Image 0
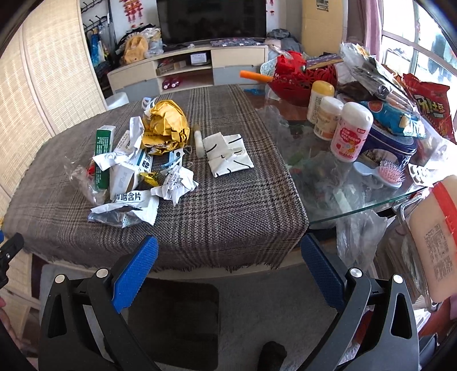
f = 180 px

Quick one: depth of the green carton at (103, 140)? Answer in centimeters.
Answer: About 20 cm.
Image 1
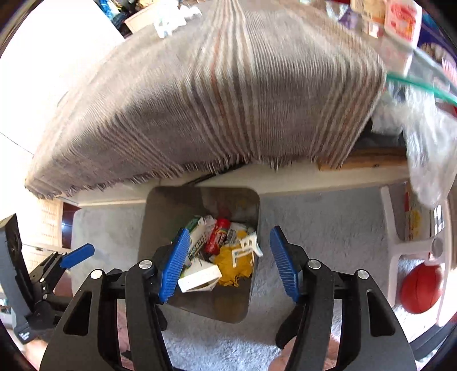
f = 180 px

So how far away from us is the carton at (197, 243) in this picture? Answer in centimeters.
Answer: About 38 cm.
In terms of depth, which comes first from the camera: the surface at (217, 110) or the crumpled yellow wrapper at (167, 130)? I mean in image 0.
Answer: The crumpled yellow wrapper at (167, 130).
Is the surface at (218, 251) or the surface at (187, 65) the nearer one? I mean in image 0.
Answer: The surface at (218, 251).
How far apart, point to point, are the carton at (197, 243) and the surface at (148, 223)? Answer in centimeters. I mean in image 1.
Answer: About 14 cm.
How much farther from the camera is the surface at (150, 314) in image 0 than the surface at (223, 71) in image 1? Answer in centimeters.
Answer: 15 cm.
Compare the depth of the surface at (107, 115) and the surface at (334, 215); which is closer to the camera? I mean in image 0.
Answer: The surface at (334, 215).
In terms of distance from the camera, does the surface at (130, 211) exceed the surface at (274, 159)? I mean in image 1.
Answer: Yes.
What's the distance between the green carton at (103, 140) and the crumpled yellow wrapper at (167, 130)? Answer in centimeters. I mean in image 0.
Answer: About 10 cm.
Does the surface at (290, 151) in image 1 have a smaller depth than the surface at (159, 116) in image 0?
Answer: Yes.
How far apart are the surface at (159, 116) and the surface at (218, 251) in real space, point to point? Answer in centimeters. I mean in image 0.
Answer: About 21 cm.
